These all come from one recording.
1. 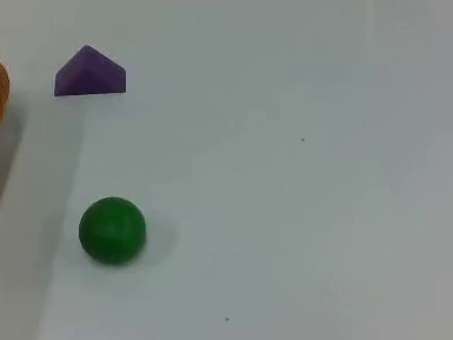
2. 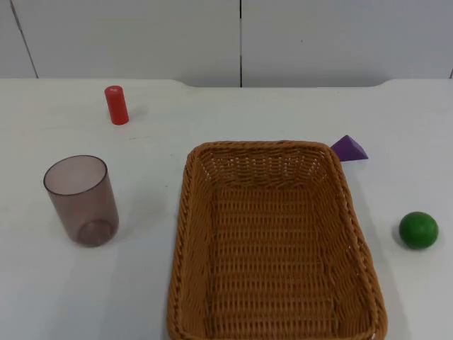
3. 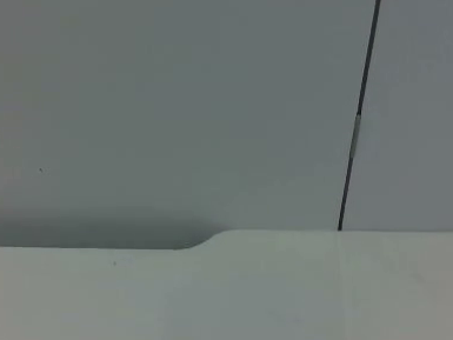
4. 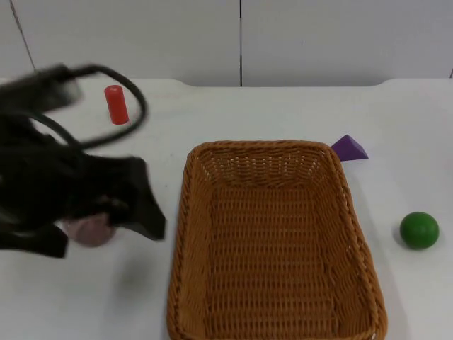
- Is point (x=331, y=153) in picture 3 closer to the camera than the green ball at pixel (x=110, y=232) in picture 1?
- nope
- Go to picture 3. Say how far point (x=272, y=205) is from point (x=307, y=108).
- 0.122 m
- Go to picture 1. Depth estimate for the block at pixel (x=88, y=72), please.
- 0.573 m
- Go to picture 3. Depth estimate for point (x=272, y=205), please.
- 0.718 m
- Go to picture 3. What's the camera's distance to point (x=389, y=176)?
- 0.687 m
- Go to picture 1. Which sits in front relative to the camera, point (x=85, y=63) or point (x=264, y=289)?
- point (x=264, y=289)
